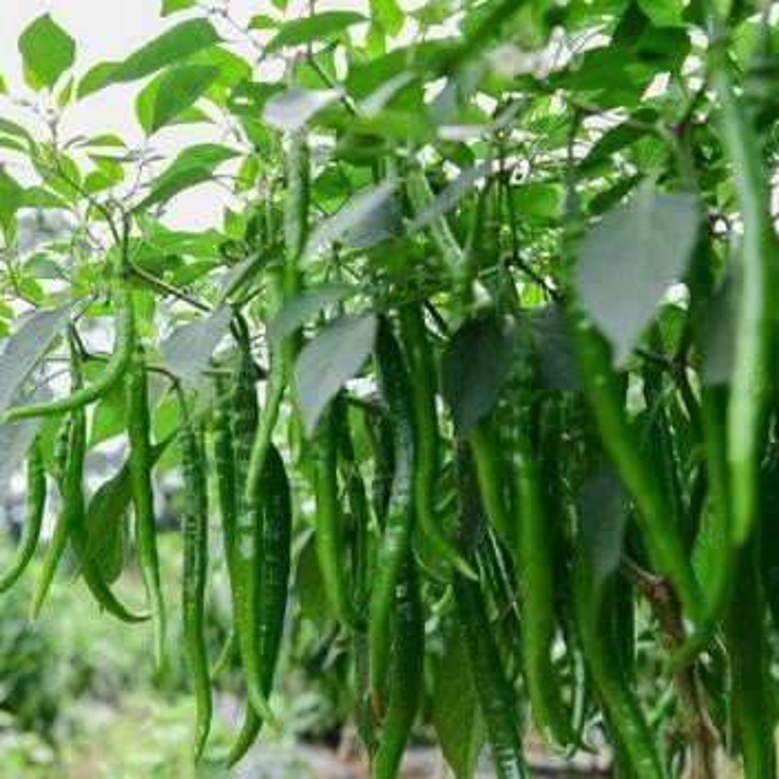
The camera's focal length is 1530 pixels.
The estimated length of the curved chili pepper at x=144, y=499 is 17.9cm.
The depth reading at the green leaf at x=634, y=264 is 60.9cm.
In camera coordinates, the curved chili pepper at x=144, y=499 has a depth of 85.6cm.
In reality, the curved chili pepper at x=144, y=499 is 1.2cm wide.
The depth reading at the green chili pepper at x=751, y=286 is 57.6cm.
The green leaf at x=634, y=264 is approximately 4.0cm in width.
